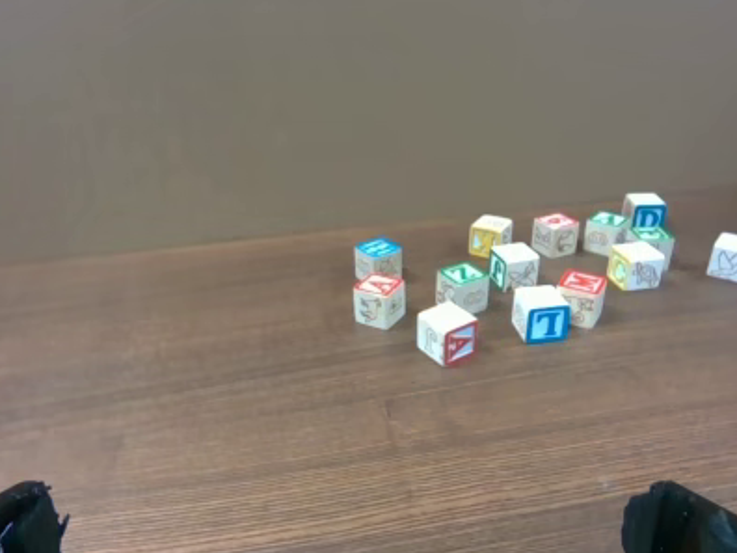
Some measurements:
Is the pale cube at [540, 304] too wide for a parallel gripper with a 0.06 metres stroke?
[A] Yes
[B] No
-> B
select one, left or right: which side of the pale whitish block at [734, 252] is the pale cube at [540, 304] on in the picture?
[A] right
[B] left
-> B
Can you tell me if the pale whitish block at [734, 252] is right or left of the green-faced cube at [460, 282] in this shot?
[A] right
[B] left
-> A
